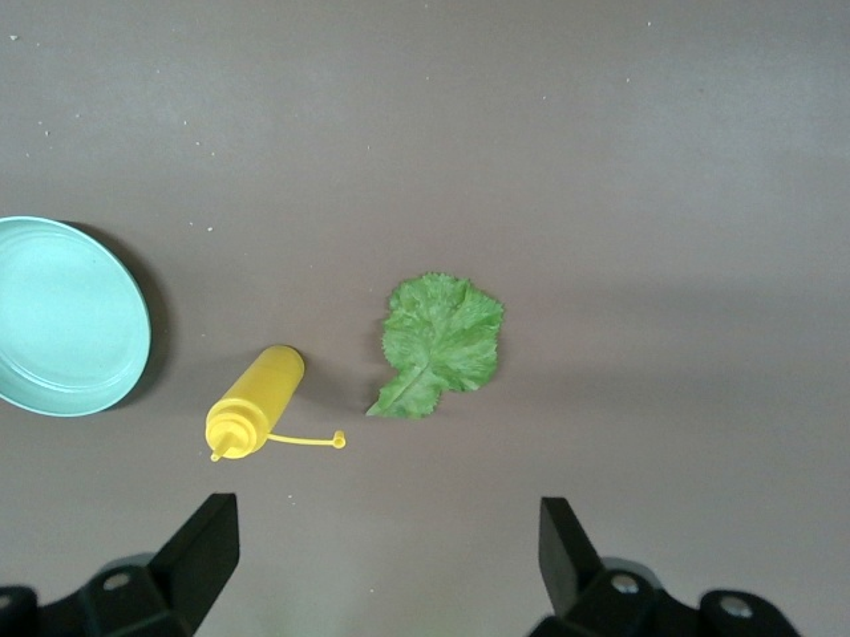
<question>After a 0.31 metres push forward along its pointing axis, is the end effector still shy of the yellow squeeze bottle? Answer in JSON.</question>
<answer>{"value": false}</answer>
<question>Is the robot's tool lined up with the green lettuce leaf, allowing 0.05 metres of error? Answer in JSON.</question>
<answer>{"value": true}</answer>
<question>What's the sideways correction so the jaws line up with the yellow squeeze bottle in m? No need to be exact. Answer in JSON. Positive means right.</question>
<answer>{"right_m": -0.12}</answer>
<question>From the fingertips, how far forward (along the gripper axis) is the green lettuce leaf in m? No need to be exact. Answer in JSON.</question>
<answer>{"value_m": 0.33}</answer>
